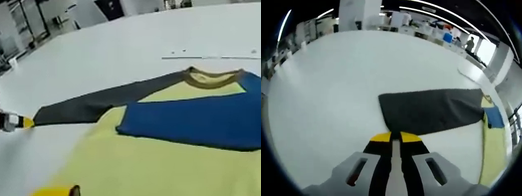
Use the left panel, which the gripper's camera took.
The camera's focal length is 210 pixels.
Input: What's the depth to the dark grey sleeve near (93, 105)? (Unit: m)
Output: 0.515
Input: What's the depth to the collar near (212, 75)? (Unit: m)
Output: 0.430
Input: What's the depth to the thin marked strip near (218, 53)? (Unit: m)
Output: 0.510
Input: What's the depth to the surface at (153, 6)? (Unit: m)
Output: 2.866
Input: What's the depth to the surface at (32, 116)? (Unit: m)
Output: 0.607
